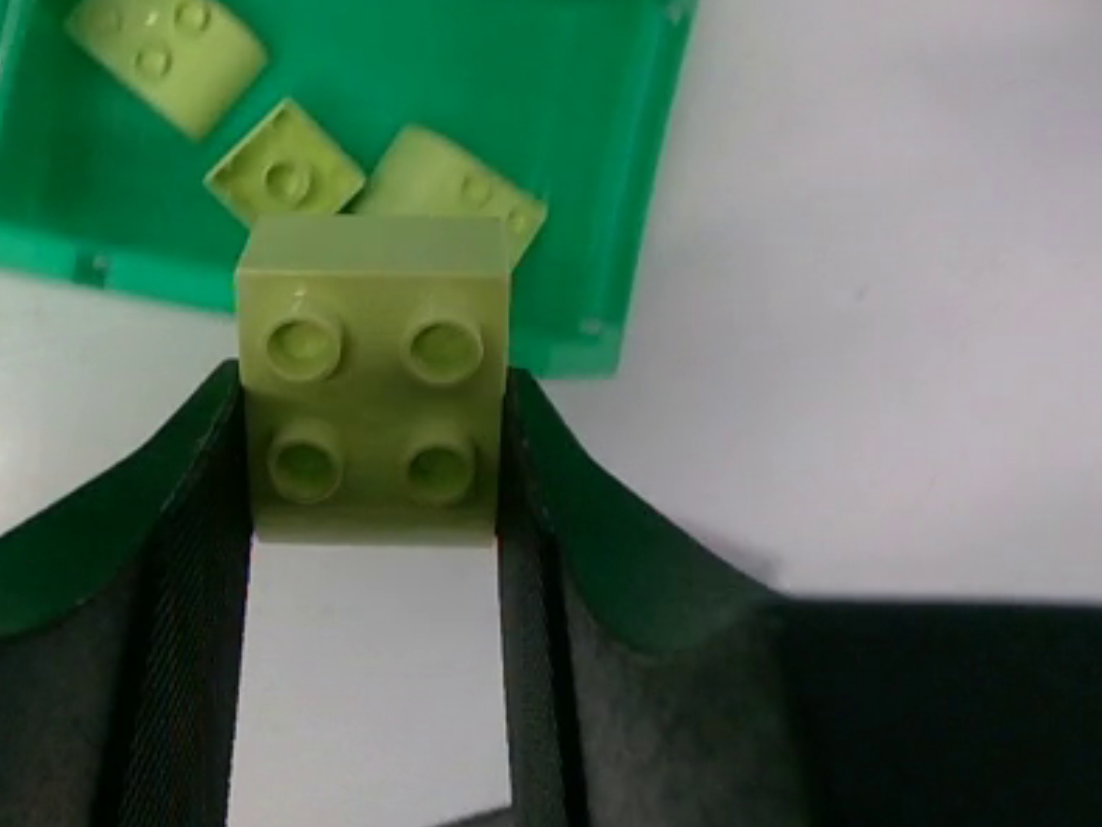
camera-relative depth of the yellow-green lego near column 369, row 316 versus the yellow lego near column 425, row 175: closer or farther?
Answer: closer
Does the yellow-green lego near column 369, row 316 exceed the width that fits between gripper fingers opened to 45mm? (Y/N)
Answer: N
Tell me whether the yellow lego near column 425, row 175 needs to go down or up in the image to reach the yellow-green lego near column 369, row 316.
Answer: down
